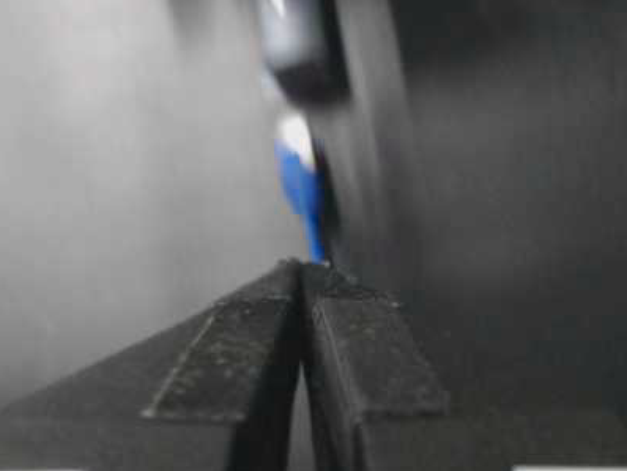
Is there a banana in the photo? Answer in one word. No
Give me the depth of point (536,189). (Unit: centimetres) ~32.5 cm
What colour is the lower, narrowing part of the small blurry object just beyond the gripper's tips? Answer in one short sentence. It is blue.
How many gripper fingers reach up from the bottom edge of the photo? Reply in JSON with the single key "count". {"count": 2}
What's the camera depth reading for the spot at (300,183) in centimetres? ~33.3 cm
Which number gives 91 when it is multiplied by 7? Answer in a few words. The number 13
